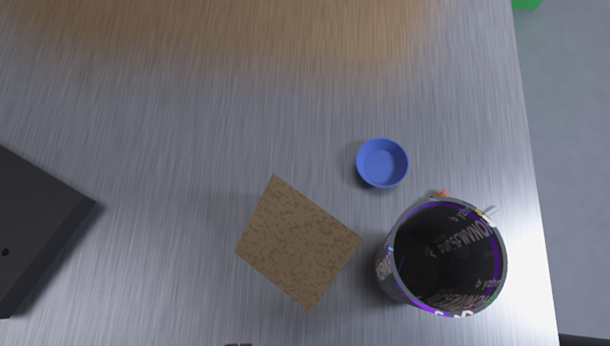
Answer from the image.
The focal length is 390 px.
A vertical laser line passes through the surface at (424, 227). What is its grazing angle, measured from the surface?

Roughly 5°

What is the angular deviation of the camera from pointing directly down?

Roughly 19°

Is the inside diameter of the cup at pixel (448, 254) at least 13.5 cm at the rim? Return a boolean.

False

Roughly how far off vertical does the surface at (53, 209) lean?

Roughly 90°

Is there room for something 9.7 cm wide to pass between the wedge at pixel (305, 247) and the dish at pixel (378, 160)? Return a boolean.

False

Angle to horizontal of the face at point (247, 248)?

Roughly 47°

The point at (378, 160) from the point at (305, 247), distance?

Roughly 13.8 cm

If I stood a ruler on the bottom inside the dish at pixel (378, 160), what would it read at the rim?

Roughly 1.3 cm

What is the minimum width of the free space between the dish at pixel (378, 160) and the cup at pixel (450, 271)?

Roughly 4.8 cm

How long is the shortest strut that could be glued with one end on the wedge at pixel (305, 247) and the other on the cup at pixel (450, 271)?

Roughly 1.7 cm

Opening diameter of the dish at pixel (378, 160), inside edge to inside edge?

Roughly 5.5 cm

